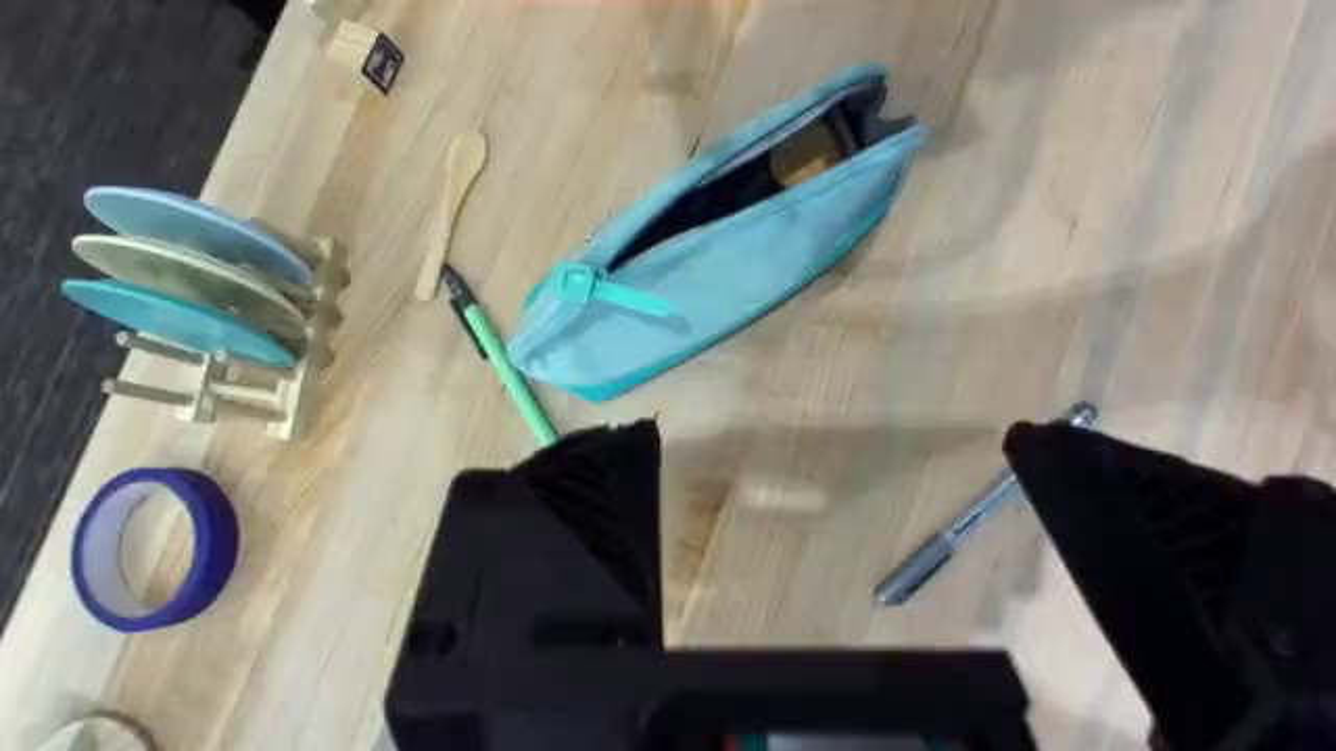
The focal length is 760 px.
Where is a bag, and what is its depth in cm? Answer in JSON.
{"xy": [748, 222], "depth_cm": 34.0}
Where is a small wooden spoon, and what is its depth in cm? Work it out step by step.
Position in the image: (466, 157)
Endpoints: (433, 296), (472, 131)
Span in the image = √((472 - 433)² + (296 - 131)²) = 170 px
True span ≈ 10.6 cm
Depth = focal length · true span / span in the image = 760 · 10.6 / 170 = 47.4 cm
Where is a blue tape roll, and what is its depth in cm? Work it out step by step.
Position in the image: (109, 597)
Endpoints: (74, 550), (236, 550)
Span in the image = 236 - 74 = 162 px
True span ≈ 10.0 cm
Depth = focal length · true span / span in the image = 760 · 10.0 / 162 = 46.9 cm
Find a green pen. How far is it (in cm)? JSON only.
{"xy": [462, 299], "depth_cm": 45.4}
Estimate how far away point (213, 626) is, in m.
0.462
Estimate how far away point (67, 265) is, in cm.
163.4
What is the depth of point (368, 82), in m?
0.479
